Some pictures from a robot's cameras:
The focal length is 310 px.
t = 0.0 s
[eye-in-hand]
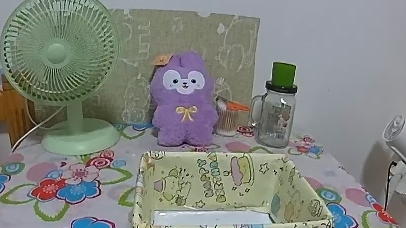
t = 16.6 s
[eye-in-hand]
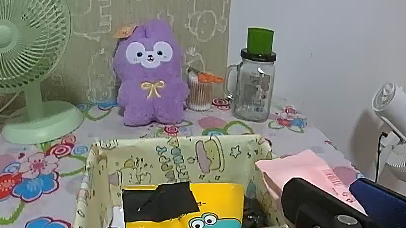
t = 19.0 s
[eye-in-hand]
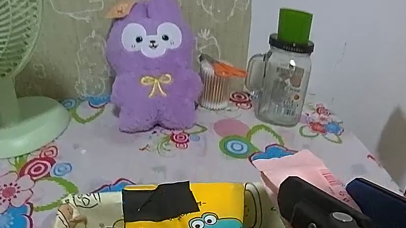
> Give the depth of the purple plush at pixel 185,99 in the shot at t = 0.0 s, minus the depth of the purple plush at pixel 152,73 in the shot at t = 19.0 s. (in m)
0.207 m.
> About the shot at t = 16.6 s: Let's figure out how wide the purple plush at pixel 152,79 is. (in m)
~0.125 m.
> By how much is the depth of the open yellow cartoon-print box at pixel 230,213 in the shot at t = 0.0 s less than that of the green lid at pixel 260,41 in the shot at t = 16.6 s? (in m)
0.116 m.
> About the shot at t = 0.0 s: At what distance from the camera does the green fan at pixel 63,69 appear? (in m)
~0.480 m.
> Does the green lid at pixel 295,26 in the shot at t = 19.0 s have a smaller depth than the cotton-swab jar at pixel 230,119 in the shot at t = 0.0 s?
Yep.
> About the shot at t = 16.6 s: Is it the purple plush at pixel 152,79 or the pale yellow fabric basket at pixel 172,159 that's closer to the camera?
The pale yellow fabric basket.
